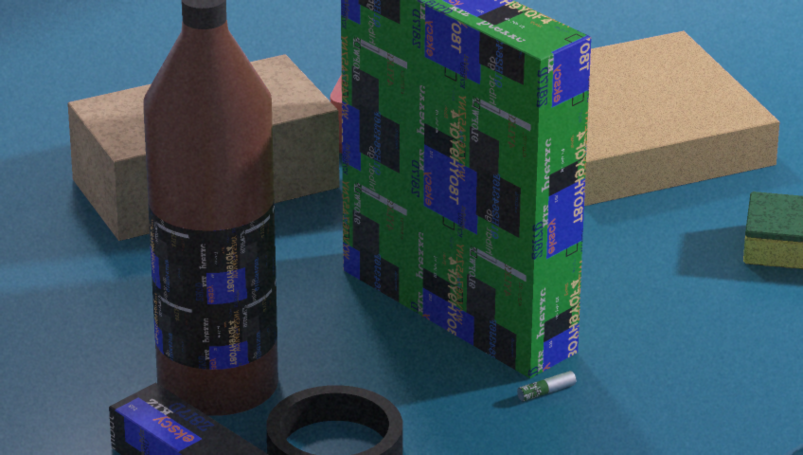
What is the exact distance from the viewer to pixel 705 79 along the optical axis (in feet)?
7.849

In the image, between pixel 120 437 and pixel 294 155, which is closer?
pixel 120 437

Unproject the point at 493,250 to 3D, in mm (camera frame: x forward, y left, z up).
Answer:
(2067, -66, -17)

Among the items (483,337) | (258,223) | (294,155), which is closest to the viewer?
(258,223)

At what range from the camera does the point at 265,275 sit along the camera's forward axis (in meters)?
2.014

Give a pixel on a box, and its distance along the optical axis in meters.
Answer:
(669, 119), 2.333 meters

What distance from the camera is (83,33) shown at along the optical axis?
2.547 metres

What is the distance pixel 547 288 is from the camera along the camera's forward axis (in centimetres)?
206.2

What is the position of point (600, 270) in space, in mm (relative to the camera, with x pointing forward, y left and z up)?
(2217, -154, -33)

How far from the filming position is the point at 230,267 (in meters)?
1.989

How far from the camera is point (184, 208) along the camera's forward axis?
1.964m

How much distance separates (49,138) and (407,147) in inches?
16.35

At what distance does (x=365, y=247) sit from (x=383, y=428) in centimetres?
20.3

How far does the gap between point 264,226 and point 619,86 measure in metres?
0.489

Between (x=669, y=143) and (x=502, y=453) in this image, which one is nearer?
(x=502, y=453)

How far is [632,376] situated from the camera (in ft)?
6.872

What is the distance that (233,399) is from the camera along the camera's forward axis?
2047 millimetres
